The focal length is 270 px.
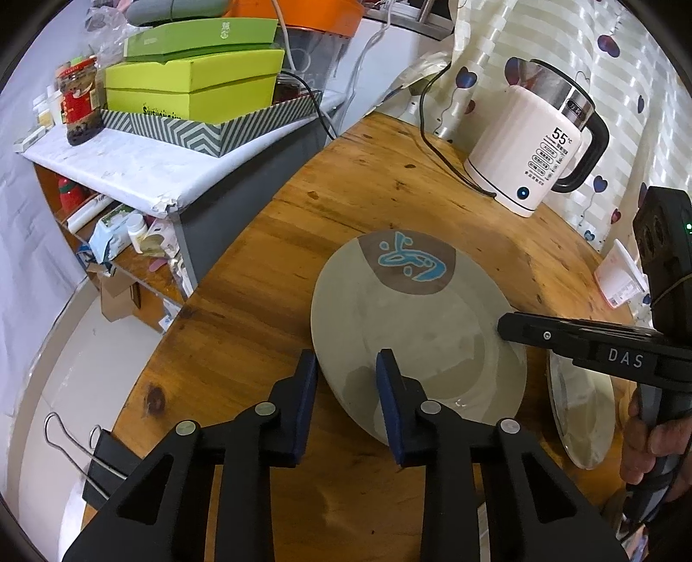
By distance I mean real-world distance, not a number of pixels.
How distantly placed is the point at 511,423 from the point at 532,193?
1.239 ft

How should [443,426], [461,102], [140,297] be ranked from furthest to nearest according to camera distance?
[140,297] → [461,102] → [443,426]

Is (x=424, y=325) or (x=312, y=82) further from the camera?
(x=312, y=82)

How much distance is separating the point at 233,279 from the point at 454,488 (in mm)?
150

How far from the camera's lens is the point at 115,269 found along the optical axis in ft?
1.793

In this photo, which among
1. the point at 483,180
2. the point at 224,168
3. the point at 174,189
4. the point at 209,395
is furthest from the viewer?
the point at 483,180

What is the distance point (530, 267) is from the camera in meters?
0.254

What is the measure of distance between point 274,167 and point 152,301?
65.4 centimetres

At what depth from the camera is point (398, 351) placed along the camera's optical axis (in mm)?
145

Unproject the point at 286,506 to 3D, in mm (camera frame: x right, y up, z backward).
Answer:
(-27, -100, -90)

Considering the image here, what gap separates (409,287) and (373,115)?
40.2 cm

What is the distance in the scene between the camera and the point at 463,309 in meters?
0.172

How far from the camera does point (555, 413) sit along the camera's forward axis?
130mm

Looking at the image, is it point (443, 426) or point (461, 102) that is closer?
point (443, 426)

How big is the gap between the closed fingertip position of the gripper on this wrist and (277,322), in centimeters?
4.2

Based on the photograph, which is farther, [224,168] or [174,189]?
[224,168]

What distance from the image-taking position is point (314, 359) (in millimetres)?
114

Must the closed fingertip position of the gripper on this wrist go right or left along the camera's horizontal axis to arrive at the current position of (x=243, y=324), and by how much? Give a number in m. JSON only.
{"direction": "left", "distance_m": 0.055}

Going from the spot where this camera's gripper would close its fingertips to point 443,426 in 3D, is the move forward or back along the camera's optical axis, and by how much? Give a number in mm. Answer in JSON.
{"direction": "back", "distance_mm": 63}

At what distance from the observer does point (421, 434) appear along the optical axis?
69mm

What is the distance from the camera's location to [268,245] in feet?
0.565

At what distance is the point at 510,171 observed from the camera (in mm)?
296

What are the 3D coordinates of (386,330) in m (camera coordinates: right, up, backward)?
(0.024, -0.023, -0.150)

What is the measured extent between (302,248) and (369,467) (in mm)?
141

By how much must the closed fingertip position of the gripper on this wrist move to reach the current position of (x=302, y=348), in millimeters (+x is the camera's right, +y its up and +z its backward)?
(-22, 3, -9)

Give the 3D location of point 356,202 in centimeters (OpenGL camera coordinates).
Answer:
(1.1, 7.7, -22.4)

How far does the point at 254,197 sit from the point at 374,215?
21.3cm
